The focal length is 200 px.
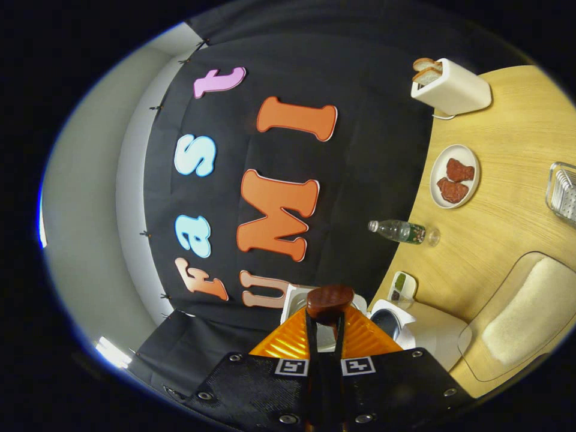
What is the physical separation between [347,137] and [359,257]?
558 mm

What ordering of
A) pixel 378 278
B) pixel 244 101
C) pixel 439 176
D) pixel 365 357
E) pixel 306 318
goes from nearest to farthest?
pixel 365 357 → pixel 306 318 → pixel 439 176 → pixel 244 101 → pixel 378 278

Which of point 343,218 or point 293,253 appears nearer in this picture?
point 343,218

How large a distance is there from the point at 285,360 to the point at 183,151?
92.0 cm

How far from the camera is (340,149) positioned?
2.089 ft

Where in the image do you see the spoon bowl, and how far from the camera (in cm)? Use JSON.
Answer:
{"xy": [330, 302], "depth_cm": 11.1}

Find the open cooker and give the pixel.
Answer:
(405, 327)

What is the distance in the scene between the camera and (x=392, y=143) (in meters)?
0.590

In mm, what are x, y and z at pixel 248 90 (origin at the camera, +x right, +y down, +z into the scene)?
(-187, -562, 607)

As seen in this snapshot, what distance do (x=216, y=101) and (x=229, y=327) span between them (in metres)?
1.394

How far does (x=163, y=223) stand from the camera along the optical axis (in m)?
0.888

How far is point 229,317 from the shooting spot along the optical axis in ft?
3.391

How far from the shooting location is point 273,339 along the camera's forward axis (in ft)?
0.289

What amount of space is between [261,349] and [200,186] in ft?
2.693

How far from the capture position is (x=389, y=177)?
63.6 cm

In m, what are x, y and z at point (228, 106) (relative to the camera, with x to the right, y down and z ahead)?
(-0.268, -0.500, 0.642)

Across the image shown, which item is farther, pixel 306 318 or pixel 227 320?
pixel 227 320

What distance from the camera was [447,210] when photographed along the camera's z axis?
42.1 cm

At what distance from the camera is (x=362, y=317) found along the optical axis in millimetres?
104

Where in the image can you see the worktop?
[513,240]
